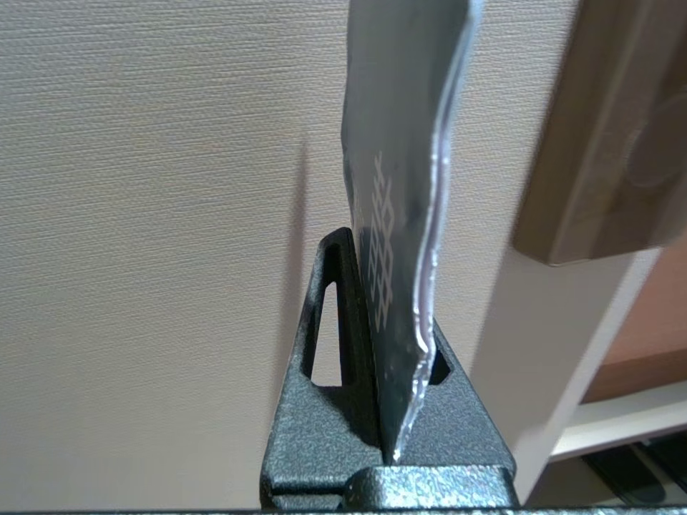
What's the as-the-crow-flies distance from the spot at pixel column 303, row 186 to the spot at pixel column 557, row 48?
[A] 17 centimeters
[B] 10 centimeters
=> B
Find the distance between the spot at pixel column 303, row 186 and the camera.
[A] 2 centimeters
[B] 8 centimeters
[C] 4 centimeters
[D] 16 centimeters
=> D
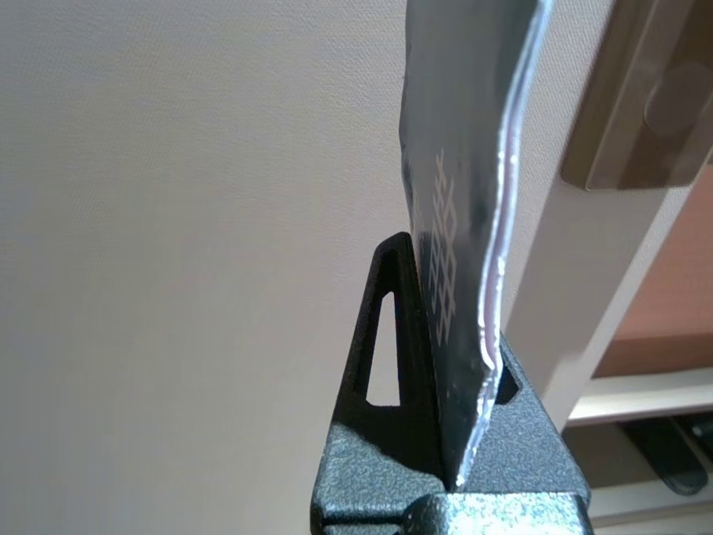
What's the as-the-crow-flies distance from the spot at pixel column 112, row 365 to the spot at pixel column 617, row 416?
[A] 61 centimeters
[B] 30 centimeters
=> A
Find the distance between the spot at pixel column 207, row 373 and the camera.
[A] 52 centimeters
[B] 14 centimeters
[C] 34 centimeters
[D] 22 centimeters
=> C
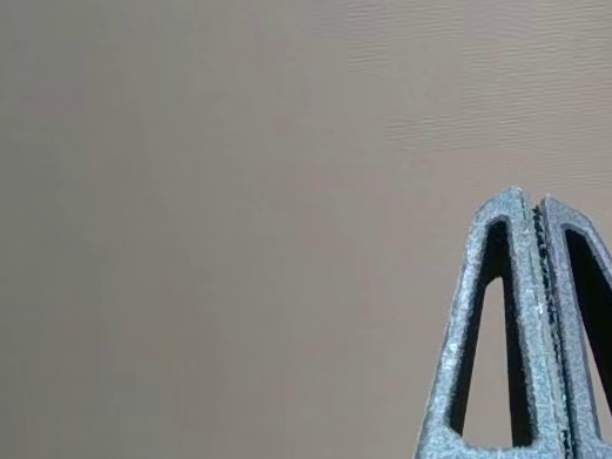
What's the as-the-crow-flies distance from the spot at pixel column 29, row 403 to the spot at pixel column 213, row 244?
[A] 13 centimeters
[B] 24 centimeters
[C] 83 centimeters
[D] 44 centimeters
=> A
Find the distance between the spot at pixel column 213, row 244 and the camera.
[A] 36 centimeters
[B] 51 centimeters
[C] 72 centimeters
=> A
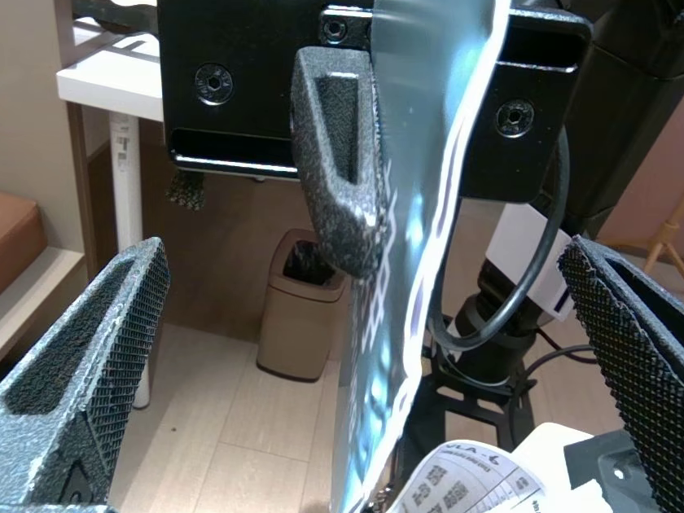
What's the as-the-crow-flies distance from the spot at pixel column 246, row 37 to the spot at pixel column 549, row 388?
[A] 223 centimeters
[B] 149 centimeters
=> B
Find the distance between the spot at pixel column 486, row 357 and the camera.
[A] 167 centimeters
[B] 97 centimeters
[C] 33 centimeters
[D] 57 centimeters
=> D
